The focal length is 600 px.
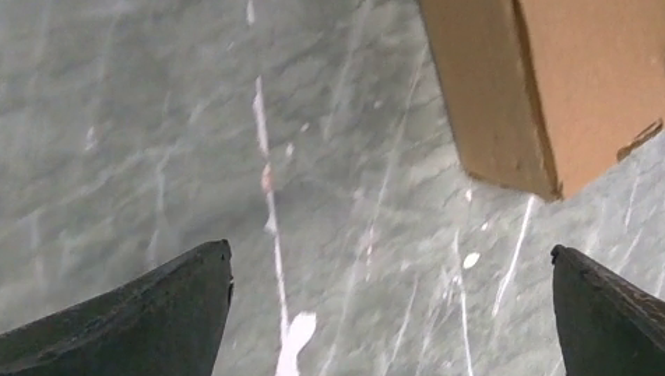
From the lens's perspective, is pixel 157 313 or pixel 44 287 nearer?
pixel 157 313

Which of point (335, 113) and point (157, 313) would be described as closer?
point (157, 313)

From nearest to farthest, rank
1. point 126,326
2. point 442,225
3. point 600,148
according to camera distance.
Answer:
point 126,326, point 600,148, point 442,225

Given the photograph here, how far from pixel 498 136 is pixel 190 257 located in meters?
0.119

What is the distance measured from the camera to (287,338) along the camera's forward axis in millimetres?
216

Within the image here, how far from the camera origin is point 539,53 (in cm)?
17.8

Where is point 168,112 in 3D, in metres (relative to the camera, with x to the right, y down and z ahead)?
(-0.046, -0.022, 0.182)

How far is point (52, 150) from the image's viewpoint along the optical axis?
17.0 centimetres

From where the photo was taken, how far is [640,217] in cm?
30.2

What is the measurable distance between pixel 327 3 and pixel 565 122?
86 mm

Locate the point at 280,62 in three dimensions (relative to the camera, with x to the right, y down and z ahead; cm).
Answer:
(-1.6, -4.0, 19.4)

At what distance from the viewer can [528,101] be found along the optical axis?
183 millimetres

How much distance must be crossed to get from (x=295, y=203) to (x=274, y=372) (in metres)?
0.061

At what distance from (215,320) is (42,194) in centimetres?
6.4

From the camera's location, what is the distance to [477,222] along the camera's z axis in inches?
9.75

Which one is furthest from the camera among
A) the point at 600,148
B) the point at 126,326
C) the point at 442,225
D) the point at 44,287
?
the point at 442,225

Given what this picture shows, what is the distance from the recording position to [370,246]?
22.4 centimetres

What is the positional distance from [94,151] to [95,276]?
0.117ft

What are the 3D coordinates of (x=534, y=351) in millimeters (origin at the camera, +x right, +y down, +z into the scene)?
(98, 79, 281)

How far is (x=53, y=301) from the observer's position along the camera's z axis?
178mm

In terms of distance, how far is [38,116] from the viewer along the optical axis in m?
0.167

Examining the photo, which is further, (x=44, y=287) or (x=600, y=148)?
(x=600, y=148)
